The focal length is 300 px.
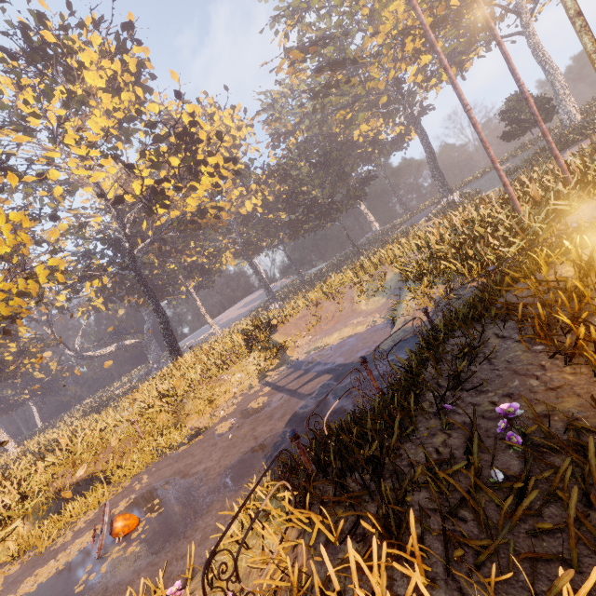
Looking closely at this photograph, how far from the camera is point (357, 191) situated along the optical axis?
39062 mm

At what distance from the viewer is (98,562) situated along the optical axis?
614 cm

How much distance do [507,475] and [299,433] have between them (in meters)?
5.19

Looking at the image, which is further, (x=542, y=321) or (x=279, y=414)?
(x=279, y=414)

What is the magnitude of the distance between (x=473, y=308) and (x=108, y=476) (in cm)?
1336

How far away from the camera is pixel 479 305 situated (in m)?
5.25

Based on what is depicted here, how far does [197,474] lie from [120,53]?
33558mm

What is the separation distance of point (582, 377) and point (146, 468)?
12169mm

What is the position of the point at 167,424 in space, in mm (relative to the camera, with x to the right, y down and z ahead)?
(-5948, 5736, 13547)

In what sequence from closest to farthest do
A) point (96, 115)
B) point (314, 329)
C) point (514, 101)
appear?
point (314, 329), point (96, 115), point (514, 101)

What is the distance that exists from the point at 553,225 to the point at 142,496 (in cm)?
1349

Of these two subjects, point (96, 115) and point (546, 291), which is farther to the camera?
point (96, 115)

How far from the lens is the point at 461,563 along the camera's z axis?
1.90 meters

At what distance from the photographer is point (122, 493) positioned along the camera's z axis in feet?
30.7

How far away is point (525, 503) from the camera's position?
1854 mm

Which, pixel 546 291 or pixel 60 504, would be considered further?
pixel 60 504

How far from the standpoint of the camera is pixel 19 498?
10.8 metres

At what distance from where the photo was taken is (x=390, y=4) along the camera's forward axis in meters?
28.5

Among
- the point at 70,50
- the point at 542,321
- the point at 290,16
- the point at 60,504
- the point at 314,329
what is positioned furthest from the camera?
the point at 290,16

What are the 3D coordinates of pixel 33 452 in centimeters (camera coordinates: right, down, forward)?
(-2450, 1425, 2756)

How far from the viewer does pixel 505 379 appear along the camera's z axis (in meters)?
3.74

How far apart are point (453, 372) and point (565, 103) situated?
1489 inches

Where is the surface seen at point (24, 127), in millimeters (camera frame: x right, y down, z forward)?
(-19304, -12069, 21047)
